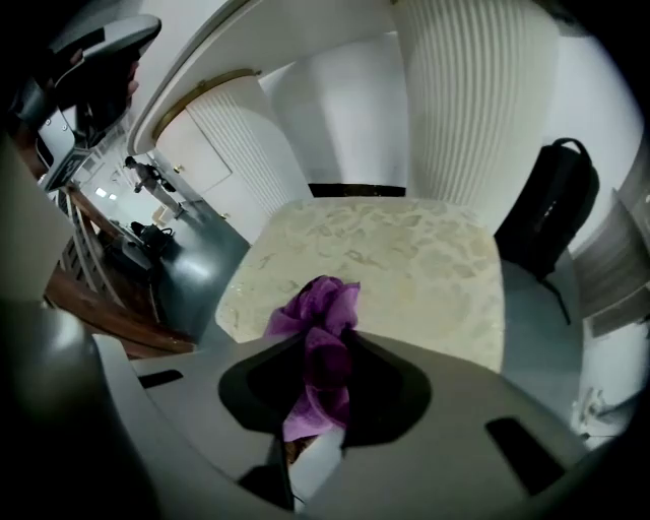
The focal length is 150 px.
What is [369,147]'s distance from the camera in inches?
22.99

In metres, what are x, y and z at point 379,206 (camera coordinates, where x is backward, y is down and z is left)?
(-0.187, -0.067, -0.076)

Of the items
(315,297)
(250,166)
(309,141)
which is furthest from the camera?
(309,141)

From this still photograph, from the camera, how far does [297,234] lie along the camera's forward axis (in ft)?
0.675

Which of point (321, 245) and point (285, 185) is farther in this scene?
point (285, 185)

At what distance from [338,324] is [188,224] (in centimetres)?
292.2

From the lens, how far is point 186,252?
1.553 m

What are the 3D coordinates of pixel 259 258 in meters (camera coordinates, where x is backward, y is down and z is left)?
(-0.207, 0.001, 0.087)

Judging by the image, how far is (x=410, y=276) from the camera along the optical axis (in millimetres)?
133

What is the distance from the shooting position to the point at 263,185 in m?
0.455

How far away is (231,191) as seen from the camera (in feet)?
1.406

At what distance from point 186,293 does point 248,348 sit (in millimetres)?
1668

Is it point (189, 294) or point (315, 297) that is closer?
point (315, 297)

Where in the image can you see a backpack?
(553,208)

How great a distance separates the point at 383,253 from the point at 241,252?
1.248 m

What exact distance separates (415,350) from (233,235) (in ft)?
5.193

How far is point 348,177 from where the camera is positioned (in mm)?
779

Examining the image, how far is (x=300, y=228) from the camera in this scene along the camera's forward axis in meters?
0.211
